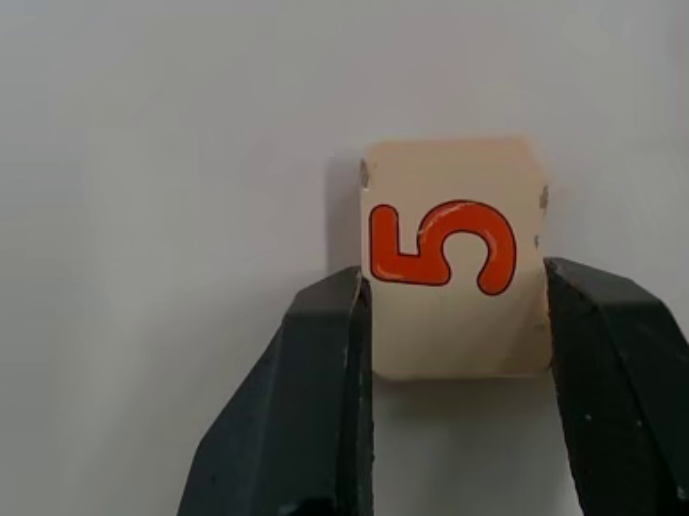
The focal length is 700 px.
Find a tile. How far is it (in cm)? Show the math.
Position in the image: (453, 209)
Opposite edges: (452, 140), (457, 377)
Apparent span = sqrt((457 - 452)**2 + (377 - 140)**2) = 237 px
Actual span ~ 3.4 cm
Depth = focal length * actual span / apparent span = 700 * 3.4 / 237 = 10.0 cm
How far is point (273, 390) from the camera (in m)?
0.068
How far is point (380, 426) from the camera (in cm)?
9.9
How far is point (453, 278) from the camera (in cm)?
9.7
